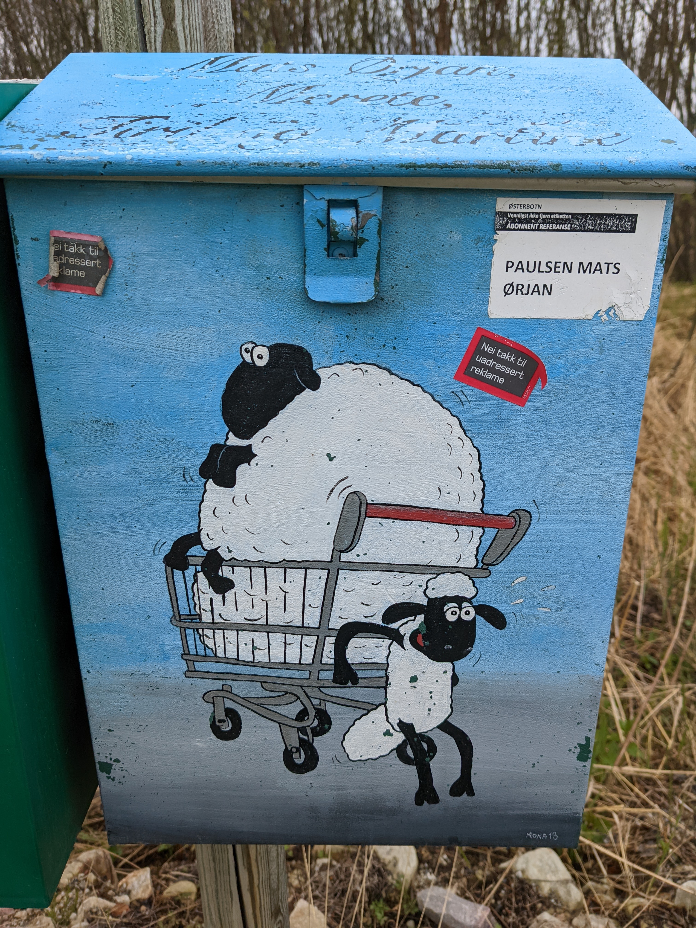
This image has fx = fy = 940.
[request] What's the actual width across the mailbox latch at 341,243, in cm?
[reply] 4.6
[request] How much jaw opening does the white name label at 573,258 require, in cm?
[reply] 10.4
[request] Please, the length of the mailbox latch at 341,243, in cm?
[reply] 7.1
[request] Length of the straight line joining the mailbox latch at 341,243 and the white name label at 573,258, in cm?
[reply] 14.6
